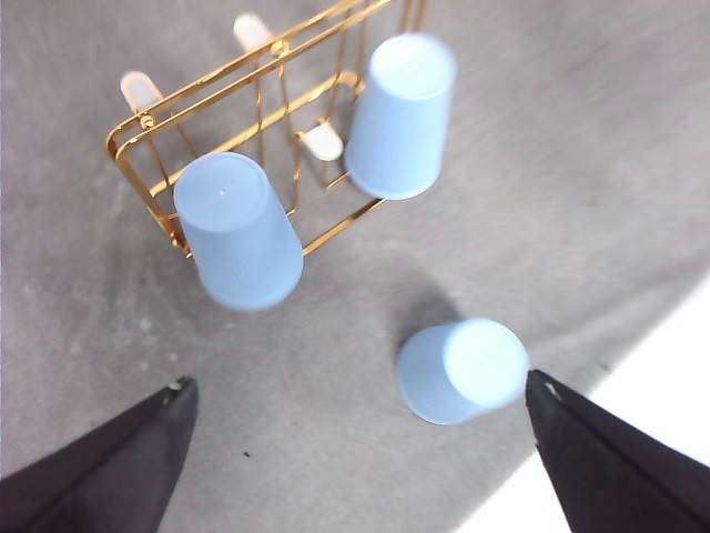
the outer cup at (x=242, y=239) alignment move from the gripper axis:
left 8 centimeters, then down 2 centimeters
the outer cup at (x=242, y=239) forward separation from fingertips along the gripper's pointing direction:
19 centimeters
